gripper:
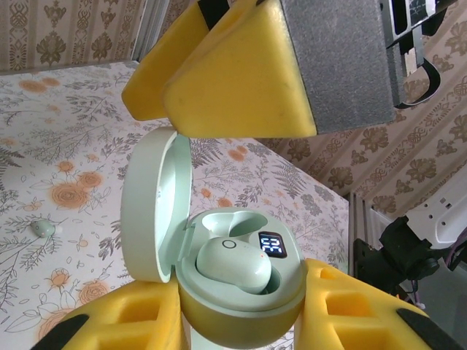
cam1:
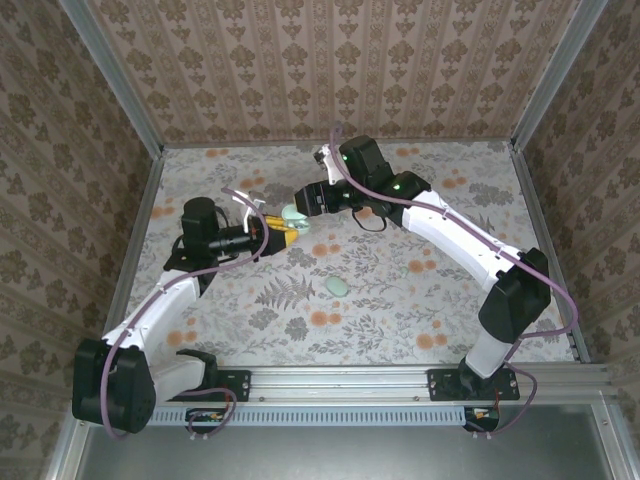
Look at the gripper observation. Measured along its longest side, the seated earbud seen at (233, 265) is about 2 centimeters.
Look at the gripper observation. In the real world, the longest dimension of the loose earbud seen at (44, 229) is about 3 centimeters.
